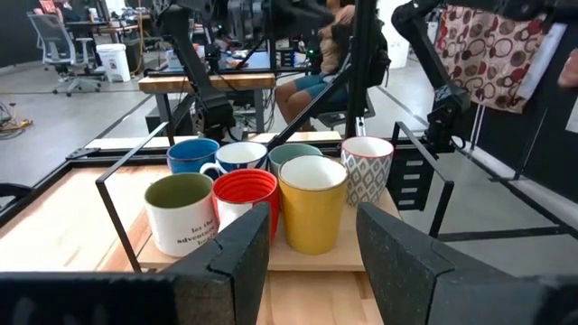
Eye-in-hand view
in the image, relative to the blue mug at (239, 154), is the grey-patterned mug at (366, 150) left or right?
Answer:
Right
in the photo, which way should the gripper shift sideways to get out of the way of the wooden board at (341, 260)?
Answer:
Left
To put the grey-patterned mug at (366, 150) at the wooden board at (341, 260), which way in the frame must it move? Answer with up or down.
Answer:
Down
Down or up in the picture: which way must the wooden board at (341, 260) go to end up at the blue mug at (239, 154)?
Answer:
Up
